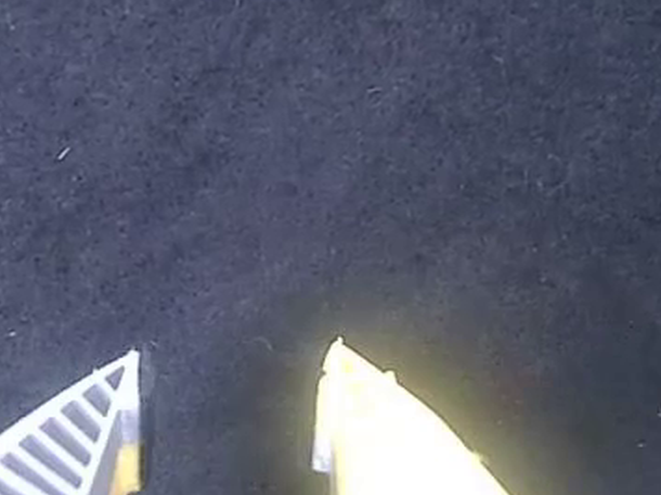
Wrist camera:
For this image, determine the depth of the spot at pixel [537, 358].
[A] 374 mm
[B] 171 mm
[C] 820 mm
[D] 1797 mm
B
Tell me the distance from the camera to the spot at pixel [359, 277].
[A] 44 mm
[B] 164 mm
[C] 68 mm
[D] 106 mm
B
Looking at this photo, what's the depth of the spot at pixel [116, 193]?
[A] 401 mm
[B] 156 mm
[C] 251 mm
B
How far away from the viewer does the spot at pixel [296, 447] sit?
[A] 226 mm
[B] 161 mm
B
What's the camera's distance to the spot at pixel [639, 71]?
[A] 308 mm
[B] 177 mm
B
